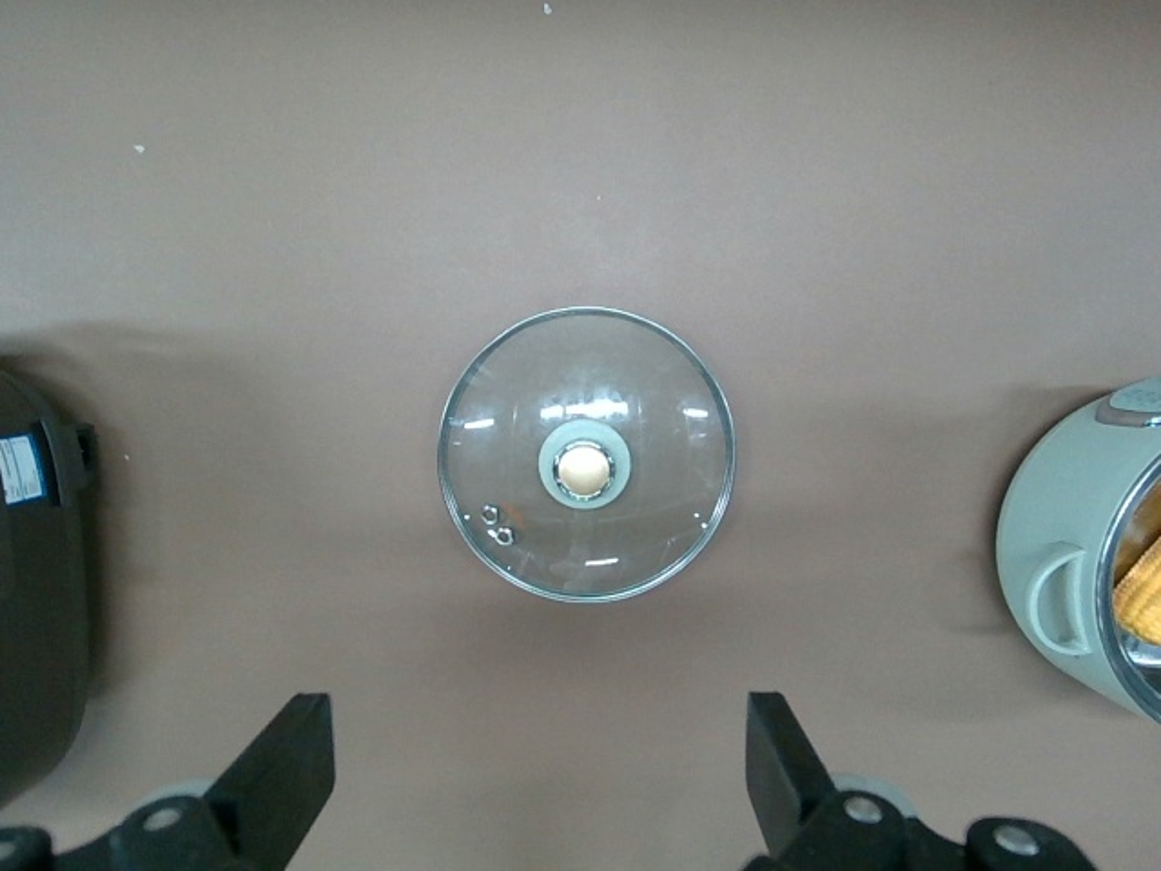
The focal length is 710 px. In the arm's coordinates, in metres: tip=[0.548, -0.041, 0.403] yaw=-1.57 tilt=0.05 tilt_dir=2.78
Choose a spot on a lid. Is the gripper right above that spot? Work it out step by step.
Lid: pixel (586, 434)
Going straight down, the gripper lands at: (581, 463)
Error right in the picture ~ 0.003 m
Error up in the picture ~ 0.017 m
Picture right, in the arm's axes = (cos(yaw), sin(yaw)) = (cos(-1.57), sin(-1.57)) = (0.001, -1.000)
Picture up, in the arm's axes = (-sin(yaw), cos(yaw)) = (1.000, 0.001)
Move = error right * picture right + error up * picture up = 0.003 * (0.001, -1.000) + 0.017 * (1.000, 0.001) = (0.017, -0.003) m
New position = tip + move = (0.548, -0.041) + (0.017, -0.003) = (0.565, -0.044) m
Distance to move = sqrt(0.017**2 + (-0.003)**2) = 0.017 m
Lined up (within 0.02 m)? 0.017 < 0.02, so yes
